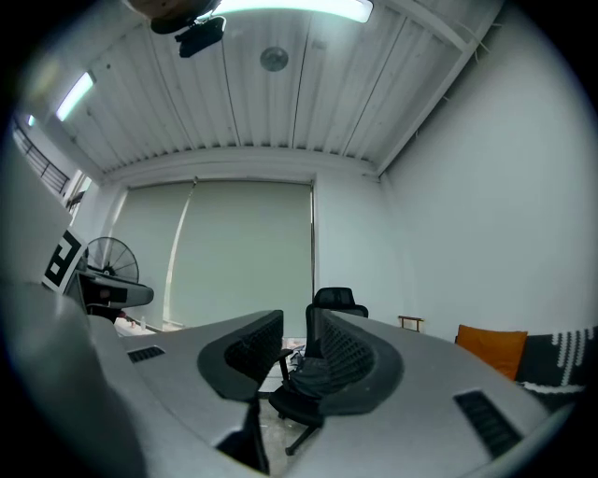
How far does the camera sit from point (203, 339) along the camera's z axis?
0.055 m

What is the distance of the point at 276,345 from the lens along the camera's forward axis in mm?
94

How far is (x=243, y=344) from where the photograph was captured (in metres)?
0.064

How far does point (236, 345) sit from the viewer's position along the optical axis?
5.9cm
